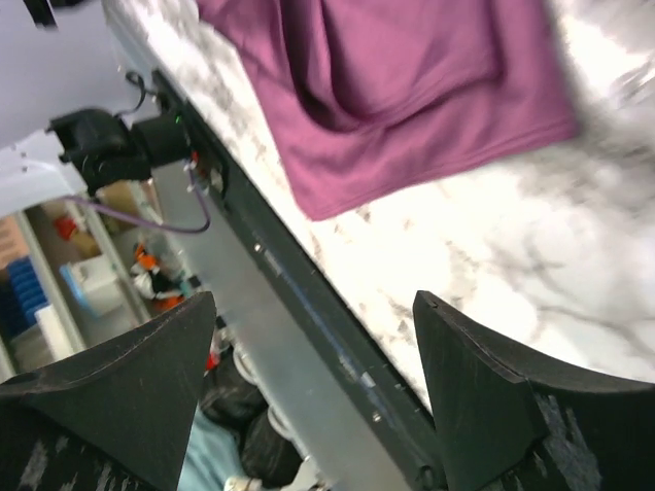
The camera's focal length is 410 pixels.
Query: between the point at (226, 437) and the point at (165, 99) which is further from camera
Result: point at (226, 437)
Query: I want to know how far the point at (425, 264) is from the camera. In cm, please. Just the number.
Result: 26.4
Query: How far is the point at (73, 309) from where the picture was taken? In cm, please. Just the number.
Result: 205.2
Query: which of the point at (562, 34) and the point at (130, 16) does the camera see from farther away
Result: point at (130, 16)
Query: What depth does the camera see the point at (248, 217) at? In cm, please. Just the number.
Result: 49.8
